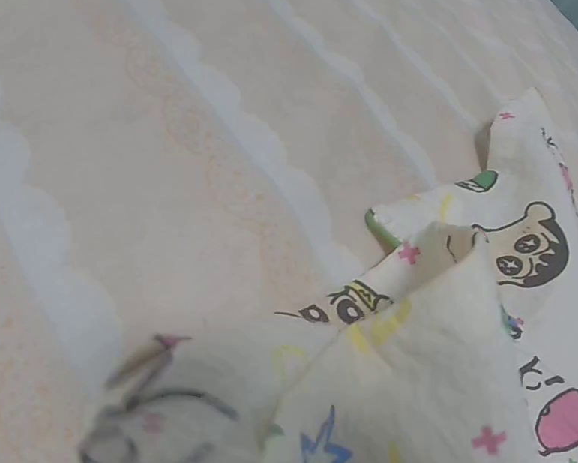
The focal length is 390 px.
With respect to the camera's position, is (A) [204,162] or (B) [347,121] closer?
(A) [204,162]

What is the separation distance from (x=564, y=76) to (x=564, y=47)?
0.211 m

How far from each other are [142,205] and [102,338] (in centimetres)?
4.1

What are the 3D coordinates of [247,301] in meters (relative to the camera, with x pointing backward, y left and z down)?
(-0.105, 0.011, 0.019)

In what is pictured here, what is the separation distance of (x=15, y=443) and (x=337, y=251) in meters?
0.107

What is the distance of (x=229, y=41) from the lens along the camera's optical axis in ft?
0.553

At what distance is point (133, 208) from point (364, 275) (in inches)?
2.94

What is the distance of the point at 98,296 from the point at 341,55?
17.3 centimetres

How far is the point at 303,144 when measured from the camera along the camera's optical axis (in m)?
0.150

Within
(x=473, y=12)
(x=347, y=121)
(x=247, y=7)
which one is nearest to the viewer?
(x=347, y=121)

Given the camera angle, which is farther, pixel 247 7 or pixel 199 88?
pixel 247 7

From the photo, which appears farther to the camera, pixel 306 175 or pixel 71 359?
pixel 306 175

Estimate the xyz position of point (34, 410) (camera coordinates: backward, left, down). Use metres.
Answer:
(-0.071, 0.058, 0.038)

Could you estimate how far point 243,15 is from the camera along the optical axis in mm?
185

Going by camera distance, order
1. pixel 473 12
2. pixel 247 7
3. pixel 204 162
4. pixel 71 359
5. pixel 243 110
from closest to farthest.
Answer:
1. pixel 71 359
2. pixel 204 162
3. pixel 243 110
4. pixel 247 7
5. pixel 473 12

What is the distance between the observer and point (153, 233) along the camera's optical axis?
10.6cm

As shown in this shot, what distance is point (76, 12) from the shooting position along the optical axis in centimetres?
14.4

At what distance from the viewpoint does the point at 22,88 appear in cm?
11.5

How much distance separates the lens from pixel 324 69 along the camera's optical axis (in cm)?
18.6

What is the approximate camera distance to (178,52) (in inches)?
5.98

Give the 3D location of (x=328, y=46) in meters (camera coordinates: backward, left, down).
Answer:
(-0.202, -0.021, -0.099)

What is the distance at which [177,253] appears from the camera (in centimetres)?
10.6
